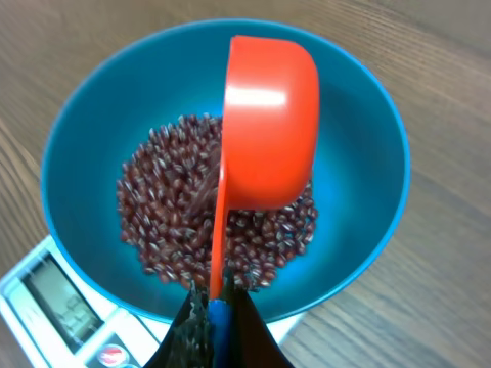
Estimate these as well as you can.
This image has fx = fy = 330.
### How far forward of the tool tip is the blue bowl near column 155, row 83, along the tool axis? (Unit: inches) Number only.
5.7

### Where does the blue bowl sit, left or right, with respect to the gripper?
left

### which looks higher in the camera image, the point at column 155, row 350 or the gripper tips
the gripper tips

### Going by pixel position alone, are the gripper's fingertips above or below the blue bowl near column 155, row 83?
below

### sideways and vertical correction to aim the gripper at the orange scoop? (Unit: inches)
0.5 to the right, 1.6 up

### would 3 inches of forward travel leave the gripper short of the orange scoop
no

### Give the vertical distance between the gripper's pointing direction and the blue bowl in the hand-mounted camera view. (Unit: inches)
1.6 up

